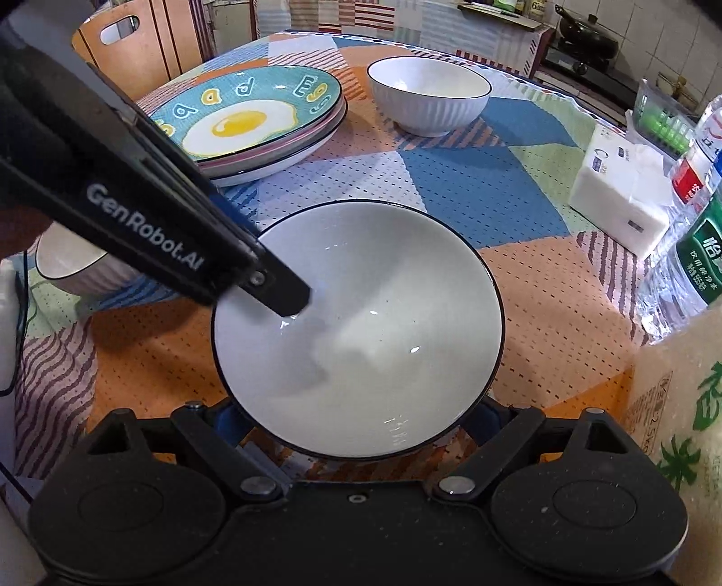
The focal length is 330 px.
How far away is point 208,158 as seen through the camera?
0.204 meters

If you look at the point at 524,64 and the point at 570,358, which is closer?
the point at 570,358

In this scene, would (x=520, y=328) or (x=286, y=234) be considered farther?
(x=520, y=328)

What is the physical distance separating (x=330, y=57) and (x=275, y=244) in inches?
18.32

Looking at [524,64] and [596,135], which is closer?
[596,135]

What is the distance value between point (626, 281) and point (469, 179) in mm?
161

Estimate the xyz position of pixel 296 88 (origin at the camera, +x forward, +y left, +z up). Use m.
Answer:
(0.294, 0.062, 0.236)

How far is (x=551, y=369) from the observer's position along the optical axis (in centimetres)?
17.5

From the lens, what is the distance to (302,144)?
226 millimetres

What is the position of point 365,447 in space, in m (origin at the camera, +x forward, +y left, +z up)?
(0.101, -0.003, -0.043)

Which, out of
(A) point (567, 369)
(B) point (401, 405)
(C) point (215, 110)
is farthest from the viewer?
(C) point (215, 110)

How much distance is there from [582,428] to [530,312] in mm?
138

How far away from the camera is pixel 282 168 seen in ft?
0.792

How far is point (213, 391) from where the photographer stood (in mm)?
170

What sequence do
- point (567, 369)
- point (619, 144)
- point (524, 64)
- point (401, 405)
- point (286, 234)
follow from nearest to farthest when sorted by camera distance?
point (401, 405) → point (286, 234) → point (567, 369) → point (619, 144) → point (524, 64)

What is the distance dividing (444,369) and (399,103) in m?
0.234

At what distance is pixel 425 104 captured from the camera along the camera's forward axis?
236 mm

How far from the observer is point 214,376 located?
174 mm

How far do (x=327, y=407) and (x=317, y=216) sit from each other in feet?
0.273

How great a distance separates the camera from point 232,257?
8.9cm

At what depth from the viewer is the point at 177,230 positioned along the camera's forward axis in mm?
71

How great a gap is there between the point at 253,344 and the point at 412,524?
0.097m

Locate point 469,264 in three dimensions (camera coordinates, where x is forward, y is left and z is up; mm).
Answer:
(132, -47, 20)
